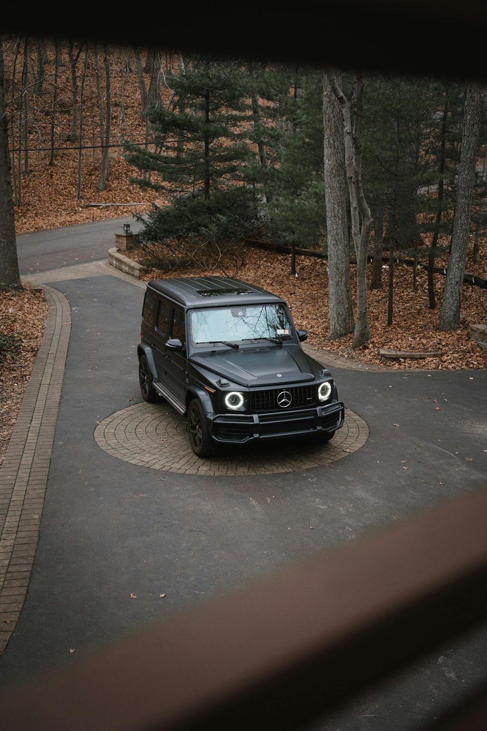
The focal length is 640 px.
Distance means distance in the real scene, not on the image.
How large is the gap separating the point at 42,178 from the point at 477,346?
3641 cm

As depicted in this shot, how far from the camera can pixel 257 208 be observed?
90.8 feet

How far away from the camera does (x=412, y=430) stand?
31.3 ft

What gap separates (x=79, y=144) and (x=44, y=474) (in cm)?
4135

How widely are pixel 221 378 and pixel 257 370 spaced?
471mm

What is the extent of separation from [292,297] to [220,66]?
8.61 meters

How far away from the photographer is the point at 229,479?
7.91 metres

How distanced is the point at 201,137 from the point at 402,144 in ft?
33.2

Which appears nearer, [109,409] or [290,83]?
[109,409]

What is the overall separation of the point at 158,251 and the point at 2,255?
7.73 meters

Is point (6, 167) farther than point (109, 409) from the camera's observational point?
Yes

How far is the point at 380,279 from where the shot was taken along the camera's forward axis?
22.8 metres

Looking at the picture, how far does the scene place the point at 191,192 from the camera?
1072 inches

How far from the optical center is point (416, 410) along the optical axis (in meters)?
10.5

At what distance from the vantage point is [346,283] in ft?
53.8

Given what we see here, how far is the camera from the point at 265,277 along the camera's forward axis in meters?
25.1

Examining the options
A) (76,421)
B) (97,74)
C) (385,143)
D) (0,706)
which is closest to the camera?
(0,706)

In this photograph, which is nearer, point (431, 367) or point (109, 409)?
point (109, 409)

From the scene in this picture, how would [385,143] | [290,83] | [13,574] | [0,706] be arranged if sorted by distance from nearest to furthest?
[0,706] < [13,574] < [385,143] < [290,83]

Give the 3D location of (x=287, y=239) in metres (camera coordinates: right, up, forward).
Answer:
(1.61, 4.68, 23.81)

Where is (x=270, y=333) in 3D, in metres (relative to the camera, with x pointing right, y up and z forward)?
(0.39, 0.46, 9.34)

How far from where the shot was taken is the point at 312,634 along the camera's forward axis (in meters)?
0.54

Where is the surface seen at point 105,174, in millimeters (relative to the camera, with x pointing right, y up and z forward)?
(-9133, 12612, 42531)
